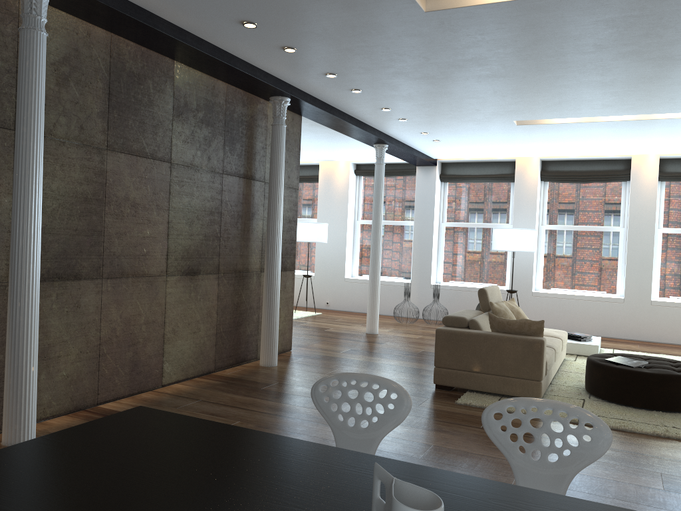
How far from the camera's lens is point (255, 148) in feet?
21.0

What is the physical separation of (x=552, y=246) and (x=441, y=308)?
89.6 inches

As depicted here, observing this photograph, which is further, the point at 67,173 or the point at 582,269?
the point at 582,269

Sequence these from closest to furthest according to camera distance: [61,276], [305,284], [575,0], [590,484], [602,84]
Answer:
[590,484], [575,0], [61,276], [602,84], [305,284]

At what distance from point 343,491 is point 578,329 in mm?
9404

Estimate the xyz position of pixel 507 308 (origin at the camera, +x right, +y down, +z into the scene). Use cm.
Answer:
(182, 58, 643)

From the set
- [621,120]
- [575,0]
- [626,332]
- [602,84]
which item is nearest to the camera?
[575,0]

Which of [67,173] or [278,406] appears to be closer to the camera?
[67,173]

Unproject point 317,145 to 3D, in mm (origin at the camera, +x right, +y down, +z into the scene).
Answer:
(-387, -1858, 9954)

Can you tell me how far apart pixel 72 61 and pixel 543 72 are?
3.94 m

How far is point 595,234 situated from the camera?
10177 mm

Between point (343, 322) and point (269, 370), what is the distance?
4.13 meters

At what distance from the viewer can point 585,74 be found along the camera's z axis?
5373 mm

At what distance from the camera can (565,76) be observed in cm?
544

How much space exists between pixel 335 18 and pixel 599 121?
4345 mm

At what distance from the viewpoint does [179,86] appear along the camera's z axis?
208 inches

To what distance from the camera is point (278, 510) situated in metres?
1.37

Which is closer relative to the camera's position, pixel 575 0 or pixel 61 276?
pixel 575 0

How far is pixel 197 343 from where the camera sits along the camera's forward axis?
568 cm

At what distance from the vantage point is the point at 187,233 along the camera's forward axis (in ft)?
18.0

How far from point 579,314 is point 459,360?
5278mm

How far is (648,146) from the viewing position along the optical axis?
871cm

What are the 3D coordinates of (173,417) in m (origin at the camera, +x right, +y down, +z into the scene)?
(-0.58, 0.56, 2.04)
